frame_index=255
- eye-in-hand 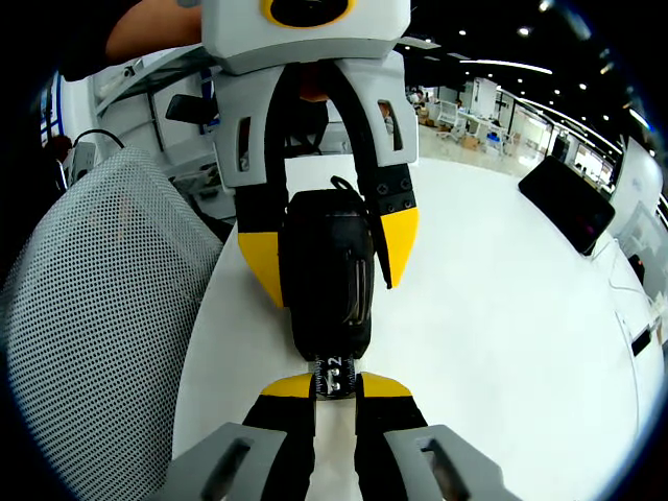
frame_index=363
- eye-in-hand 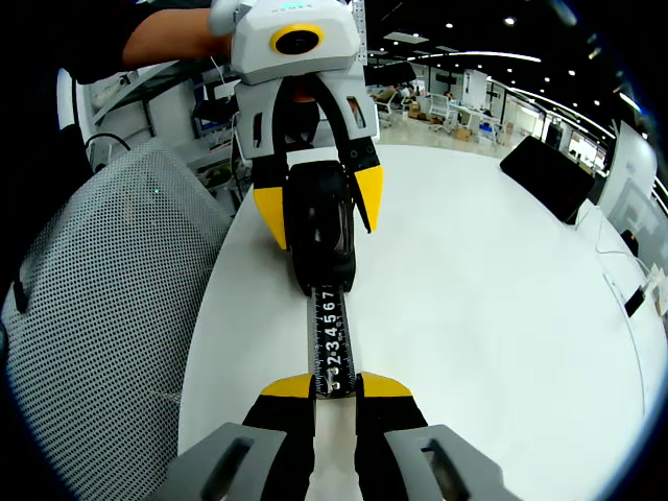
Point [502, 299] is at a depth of 6.2 inches.
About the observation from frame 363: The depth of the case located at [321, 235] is 5.5 inches.
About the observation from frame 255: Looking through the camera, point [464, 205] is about 10.9 inches away.
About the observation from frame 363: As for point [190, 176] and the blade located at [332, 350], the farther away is point [190, 176].
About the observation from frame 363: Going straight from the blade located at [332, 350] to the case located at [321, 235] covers 2.9 inches.
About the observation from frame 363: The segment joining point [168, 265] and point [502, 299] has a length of 12.5 inches.
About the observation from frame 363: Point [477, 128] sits 102.4 inches from the camera.
